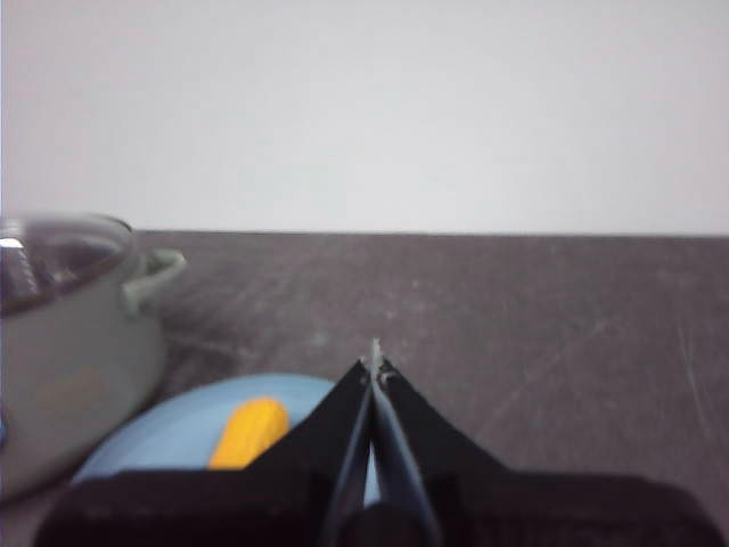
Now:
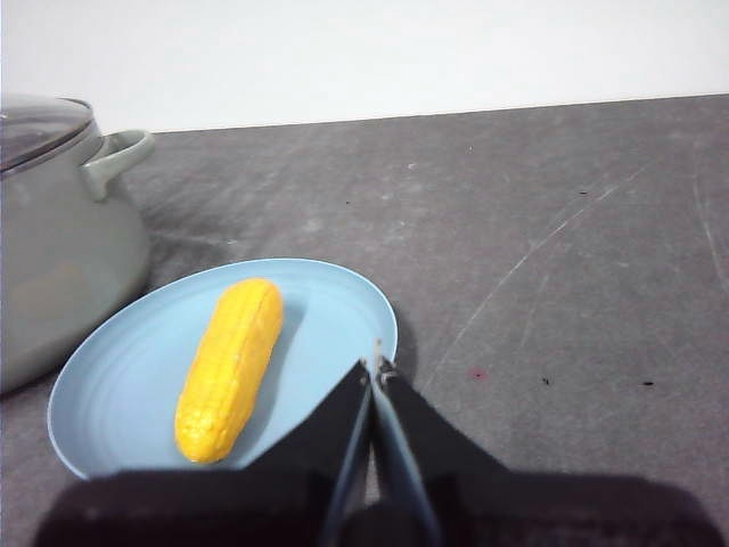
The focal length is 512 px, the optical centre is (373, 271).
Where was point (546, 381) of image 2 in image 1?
hidden
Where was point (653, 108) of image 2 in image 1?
[641, 245]
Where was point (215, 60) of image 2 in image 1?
[241, 173]
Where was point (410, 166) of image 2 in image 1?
[414, 285]
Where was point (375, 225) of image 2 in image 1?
[379, 343]
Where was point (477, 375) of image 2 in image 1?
hidden
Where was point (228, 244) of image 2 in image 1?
[238, 353]
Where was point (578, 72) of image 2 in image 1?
[571, 207]
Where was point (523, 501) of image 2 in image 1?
on the gripper
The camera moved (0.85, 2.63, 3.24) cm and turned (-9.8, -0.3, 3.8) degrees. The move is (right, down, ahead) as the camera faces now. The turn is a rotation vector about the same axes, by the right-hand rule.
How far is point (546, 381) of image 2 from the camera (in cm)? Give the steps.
Match in image 1: hidden, so can't triangulate
Depth by eye ≈ 29.0 cm
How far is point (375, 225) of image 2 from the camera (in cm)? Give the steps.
Match in image 1: (379, 343)
Lens distortion: small
With the camera's turn undone = (379, 343) rotated by (9.8, 0.3, -3.8) degrees = (383, 254)
Shift in y = 254 - 225 = 29 px
Pixels from centre = 254 - 271 = -17 px
Depth = (focal length · move down - pixels from centre · move ahead) / shift = (512 · 2.63 - (-17) · 3.24) / 29 = (1346.56 - (-55.08)) / 29 = 1401.64 / 29 = 48.3 cm
